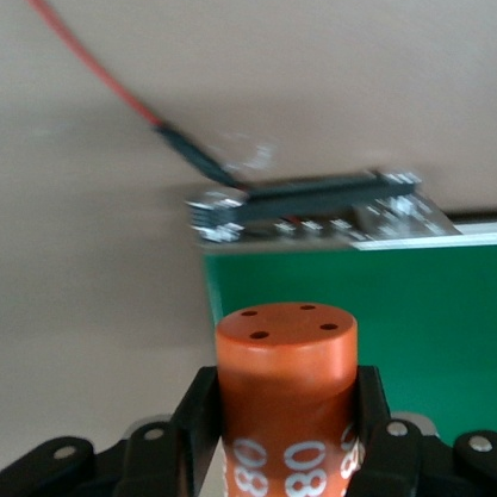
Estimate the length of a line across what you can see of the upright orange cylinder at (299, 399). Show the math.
Physical size: about 4.0 cm
Edges: (222, 402), (355, 398)
Size in the image = sqrt((355 - 222)^2 + (402 - 398)^2) = 133 px
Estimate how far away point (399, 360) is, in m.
0.259
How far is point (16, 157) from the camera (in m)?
0.280
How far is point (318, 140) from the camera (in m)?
0.286
